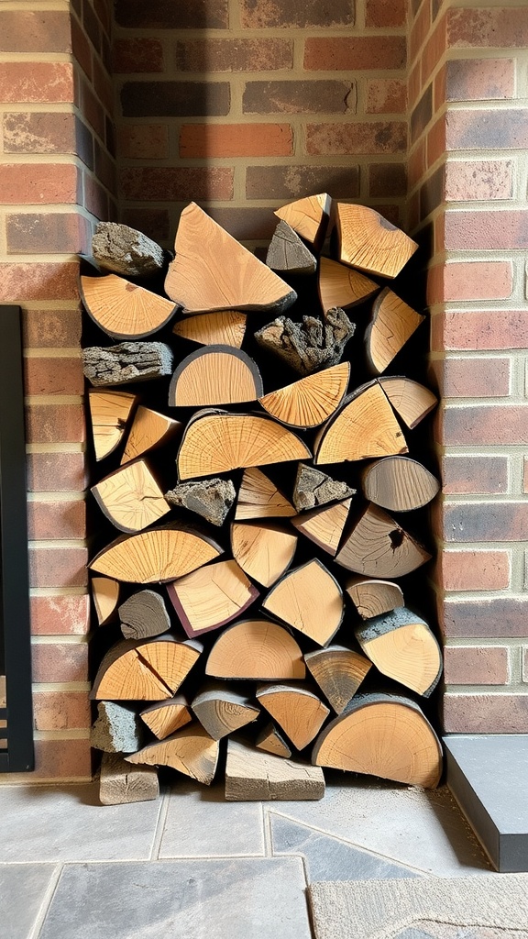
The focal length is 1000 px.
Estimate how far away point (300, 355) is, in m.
1.37
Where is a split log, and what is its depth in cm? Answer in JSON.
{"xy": [235, 443], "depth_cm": 141.2}
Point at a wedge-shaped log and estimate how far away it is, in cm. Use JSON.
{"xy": [220, 270], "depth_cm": 140.6}
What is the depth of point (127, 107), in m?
1.62
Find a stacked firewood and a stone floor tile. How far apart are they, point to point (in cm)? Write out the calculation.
Stacked firewood: pixel (259, 504), depth ≈ 143.2 cm
Stone floor tile: pixel (211, 824), depth ≈ 137.7 cm
Offset in the image plane ≈ 44.3 cm
Depth offset = 143.2 - 137.7 = 5.5 cm
Total distance = √(offset in the image plane² + depth offset²) = √(44.3² + 5.5²) = 44.6 cm
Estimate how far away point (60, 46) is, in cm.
139.9
